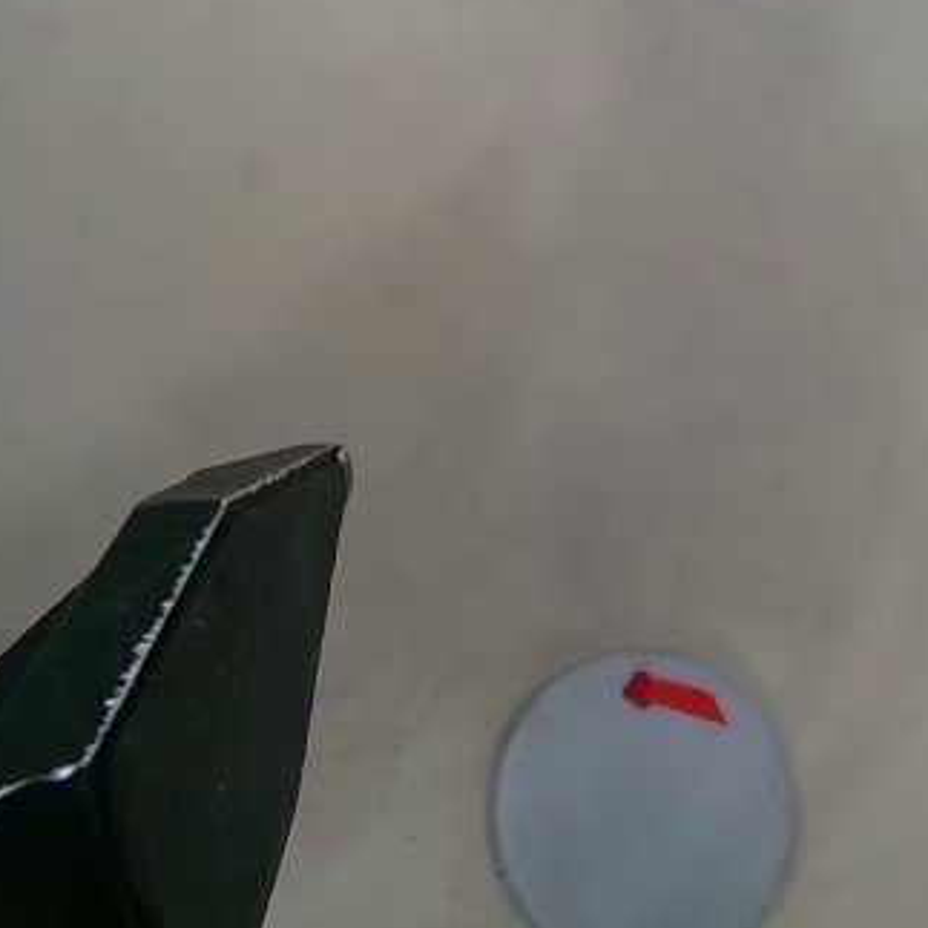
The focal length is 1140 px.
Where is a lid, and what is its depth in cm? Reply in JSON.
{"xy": [645, 808], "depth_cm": 19.1}
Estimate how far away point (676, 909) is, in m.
0.185
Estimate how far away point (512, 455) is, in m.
0.213
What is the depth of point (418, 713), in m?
0.191
